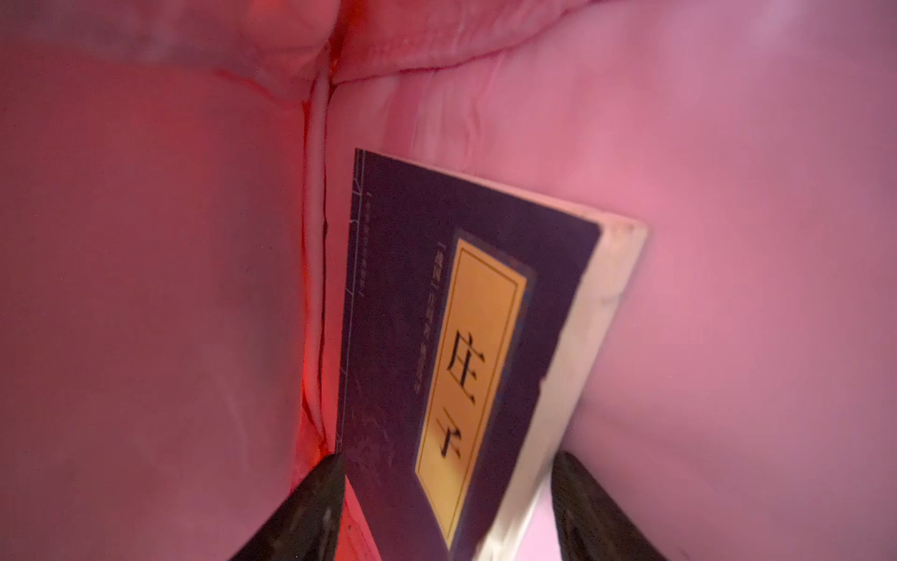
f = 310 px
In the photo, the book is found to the right of the gripper.
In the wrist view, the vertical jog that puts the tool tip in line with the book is 0.054 m up.
